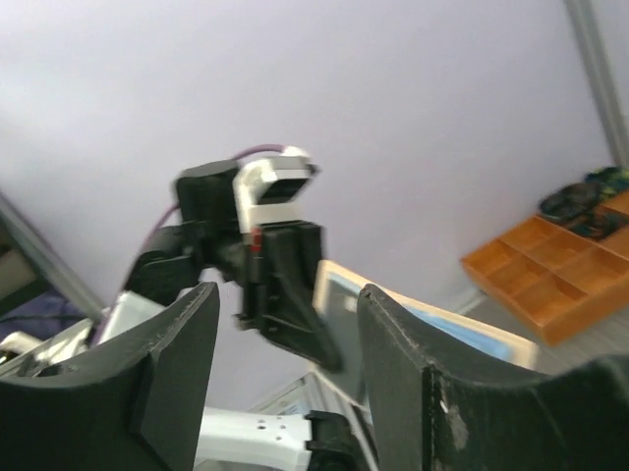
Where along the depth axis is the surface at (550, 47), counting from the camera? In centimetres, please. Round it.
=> Roughly 79 cm.
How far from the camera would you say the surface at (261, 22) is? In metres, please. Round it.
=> Somewhere near 0.68 m.
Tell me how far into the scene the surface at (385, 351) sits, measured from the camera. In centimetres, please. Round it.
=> It's 10 cm away.
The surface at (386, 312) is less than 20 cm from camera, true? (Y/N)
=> Y
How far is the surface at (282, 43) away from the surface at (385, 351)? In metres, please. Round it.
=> My estimate is 0.68 m.
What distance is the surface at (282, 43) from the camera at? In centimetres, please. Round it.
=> It's about 69 cm away.
